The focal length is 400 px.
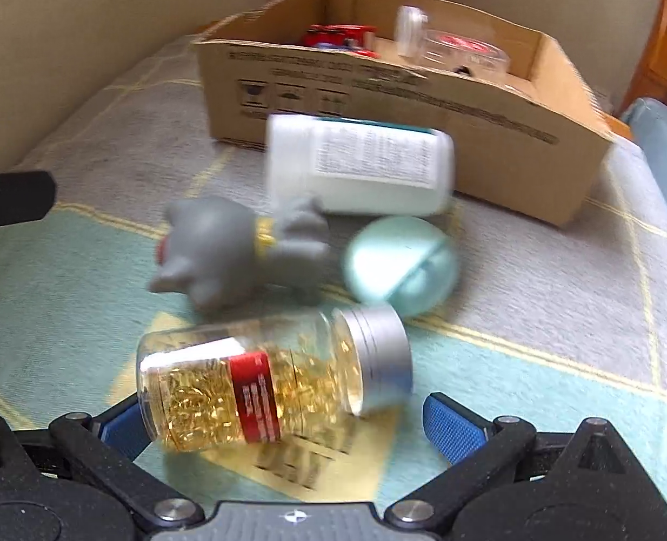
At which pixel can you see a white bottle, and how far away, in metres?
(358,167), 0.170 metres

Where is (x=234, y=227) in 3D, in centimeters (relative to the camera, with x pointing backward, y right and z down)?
(-16.2, -4.0, -1.8)

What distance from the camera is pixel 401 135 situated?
0.17 m

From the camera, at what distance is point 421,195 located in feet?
0.58

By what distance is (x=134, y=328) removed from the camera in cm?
17.3

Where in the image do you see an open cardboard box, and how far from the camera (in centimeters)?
(395, 91), 20.1 centimeters

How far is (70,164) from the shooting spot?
24.5cm

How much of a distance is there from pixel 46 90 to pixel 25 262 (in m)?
0.19

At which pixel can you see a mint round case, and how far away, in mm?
(401, 264), 179 mm

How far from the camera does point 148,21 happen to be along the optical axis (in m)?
0.36

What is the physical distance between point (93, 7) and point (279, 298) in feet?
1.16

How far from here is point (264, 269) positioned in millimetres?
162

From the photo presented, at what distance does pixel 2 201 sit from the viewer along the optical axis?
0.307ft

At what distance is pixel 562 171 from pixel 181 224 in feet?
0.68

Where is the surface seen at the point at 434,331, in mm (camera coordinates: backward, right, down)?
(-184, 48, 28)

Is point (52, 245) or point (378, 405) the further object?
point (52, 245)

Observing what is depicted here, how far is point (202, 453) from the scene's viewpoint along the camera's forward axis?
5.53 inches

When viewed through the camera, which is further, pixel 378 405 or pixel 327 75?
pixel 327 75

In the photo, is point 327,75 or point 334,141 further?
point 327,75

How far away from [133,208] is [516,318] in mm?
226
